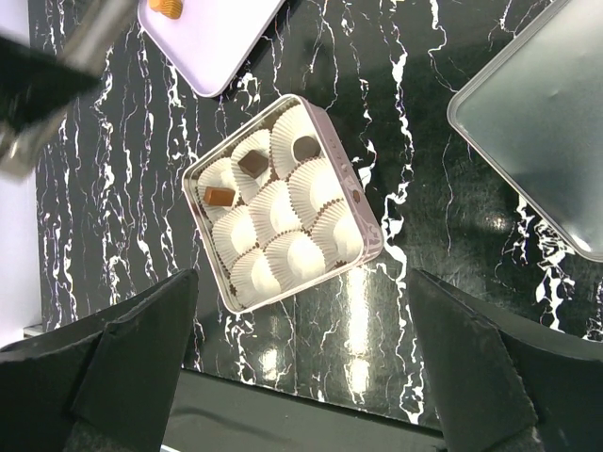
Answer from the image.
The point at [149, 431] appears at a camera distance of 10.3 cm.
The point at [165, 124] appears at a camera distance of 53.1 cm.
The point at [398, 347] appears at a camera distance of 37.6 cm.
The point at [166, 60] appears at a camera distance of 52.6 cm.
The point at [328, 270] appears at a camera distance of 37.2 cm.
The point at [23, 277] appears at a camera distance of 75.5 cm.
